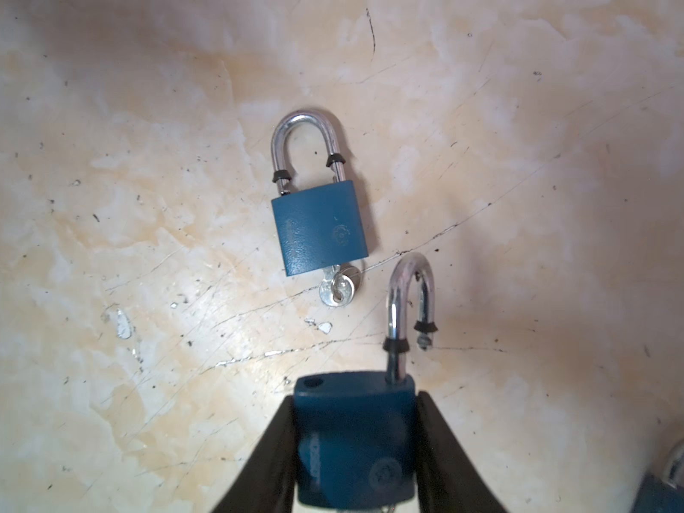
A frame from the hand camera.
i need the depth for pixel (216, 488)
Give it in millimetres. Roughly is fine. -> 168 mm.
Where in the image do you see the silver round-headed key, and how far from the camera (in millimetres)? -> (338, 287), 152 mm
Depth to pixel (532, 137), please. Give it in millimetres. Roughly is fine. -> 149 mm.
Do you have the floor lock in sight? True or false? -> True.
